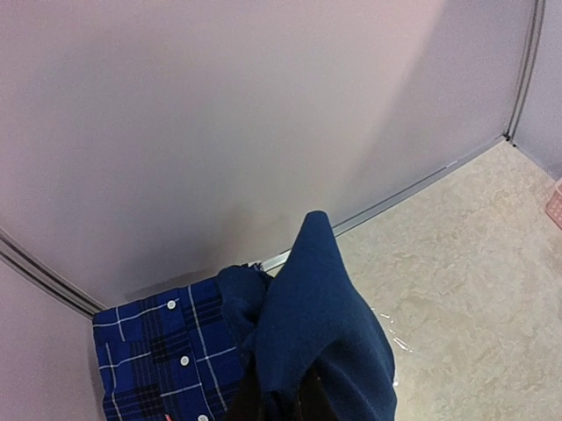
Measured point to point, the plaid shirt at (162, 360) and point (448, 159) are 74.6 centimeters apart.
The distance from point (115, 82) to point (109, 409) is 41.3 centimeters.
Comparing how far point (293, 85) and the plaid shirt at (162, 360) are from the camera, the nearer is the plaid shirt at (162, 360).
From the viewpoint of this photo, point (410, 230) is 59.9 centimeters away.
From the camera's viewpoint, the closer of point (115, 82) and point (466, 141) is point (115, 82).
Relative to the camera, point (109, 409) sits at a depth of 28.2 centimeters.
